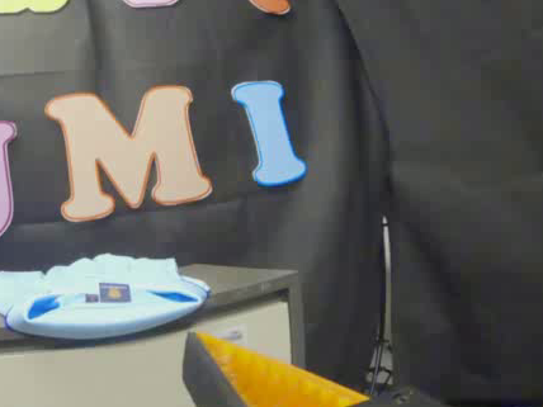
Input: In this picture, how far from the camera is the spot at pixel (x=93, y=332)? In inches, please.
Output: around 12.4 inches
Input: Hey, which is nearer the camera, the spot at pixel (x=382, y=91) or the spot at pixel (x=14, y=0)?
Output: the spot at pixel (x=14, y=0)
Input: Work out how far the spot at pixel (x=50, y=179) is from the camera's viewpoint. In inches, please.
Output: around 30.6 inches
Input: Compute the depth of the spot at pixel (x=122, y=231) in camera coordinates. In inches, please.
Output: around 33.7 inches
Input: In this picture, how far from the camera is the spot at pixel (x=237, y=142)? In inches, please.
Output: around 40.9 inches
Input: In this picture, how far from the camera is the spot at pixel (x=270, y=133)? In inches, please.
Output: around 43.1 inches
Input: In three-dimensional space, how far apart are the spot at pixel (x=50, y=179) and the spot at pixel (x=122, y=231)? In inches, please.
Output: around 8.1 inches
